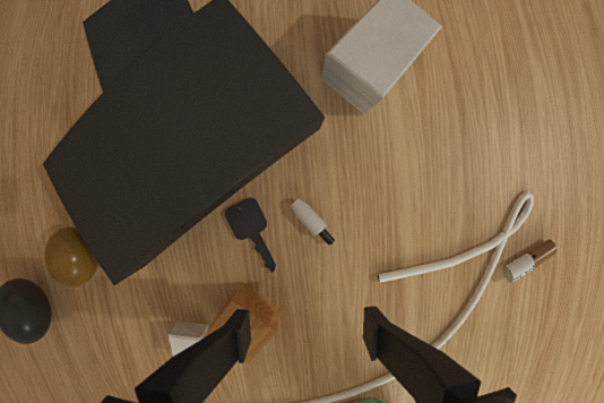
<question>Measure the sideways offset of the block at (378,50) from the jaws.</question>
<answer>Right 3.6 centimeters.</answer>
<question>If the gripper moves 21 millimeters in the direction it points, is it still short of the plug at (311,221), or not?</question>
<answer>Yes.</answer>
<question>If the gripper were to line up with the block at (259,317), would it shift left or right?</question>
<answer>Left.</answer>
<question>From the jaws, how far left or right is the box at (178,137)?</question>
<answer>Left 6.5 centimeters.</answer>
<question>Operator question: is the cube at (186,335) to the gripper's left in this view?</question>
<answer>Yes.</answer>
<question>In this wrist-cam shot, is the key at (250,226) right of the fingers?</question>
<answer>No.</answer>
